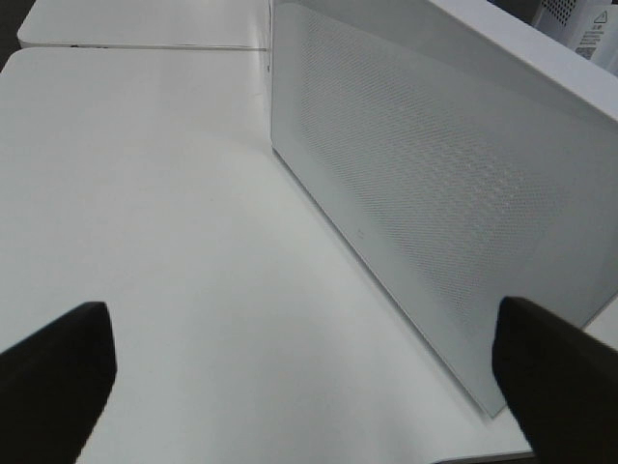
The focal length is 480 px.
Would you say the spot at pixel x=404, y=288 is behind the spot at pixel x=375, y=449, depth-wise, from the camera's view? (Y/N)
Y
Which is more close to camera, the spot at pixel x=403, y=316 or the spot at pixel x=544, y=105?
the spot at pixel x=544, y=105
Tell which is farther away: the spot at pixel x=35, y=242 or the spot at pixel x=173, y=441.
the spot at pixel x=35, y=242
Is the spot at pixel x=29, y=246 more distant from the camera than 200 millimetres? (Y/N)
Y
